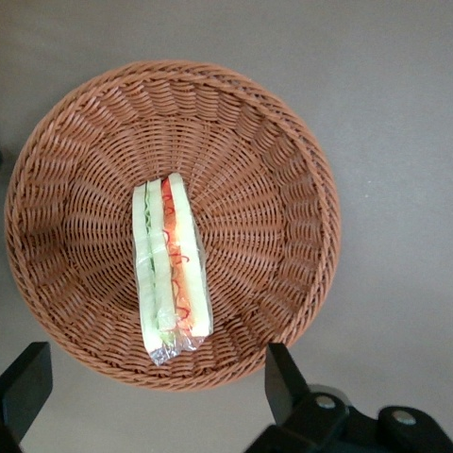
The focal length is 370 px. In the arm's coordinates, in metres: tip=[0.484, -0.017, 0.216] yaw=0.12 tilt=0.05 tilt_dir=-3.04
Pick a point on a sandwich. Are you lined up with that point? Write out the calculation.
Sandwich: at (170, 268)
Going straight down, the gripper lands at: (178, 275)
Offset right in the picture ~ -0.007 m
Offset up in the picture ~ 0.004 m
Picture right, in the arm's axes = (cos(yaw), sin(yaw)) = (cos(0.12), sin(0.12)) = (0.993, 0.120)
Picture up, in the arm's axes = (-sin(yaw), cos(yaw)) = (-0.120, 0.993)
Move = offset right * picture right + offset up * picture up = -0.007 * (0.993, 0.120) + 0.004 * (-0.120, 0.993) = (-0.007, 0.003) m
New position = tip + move = (0.484, -0.017) + (-0.007, 0.003) = (0.477, -0.014) m
Length of the move = sqrt((-0.007)**2 + 0.003**2) = 0.008 m
Lined up (within 0.02 m)? 0.008 < 0.02, so yes
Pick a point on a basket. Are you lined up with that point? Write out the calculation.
Basket: at (280, 190)
Going straight down, the gripper lands at: (178, 275)
Offset right in the picture ~ 0.092 m
Offset up in the picture ~ 0.059 m
Picture right, in the arm's axes = (cos(yaw), sin(yaw)) = (cos(0.12), sin(0.12)) = (0.993, 0.120)
Picture up, in the arm's axes = (-sin(yaw), cos(yaw)) = (-0.120, 0.993)
Move = offset right * picture right + offset up * picture up = 0.092 * (0.993, 0.120) + 0.059 * (-0.120, 0.993) = (0.084, 0.070) m
New position = tip + move = (0.484, -0.017) + (0.084, 0.070) = (0.568, 0.053) m
Length of the move = sqrt(0.084**2 + 0.070**2) = 0.109 m
Lined up (within 0.02 m)? 0.109 >= 0.02, so no
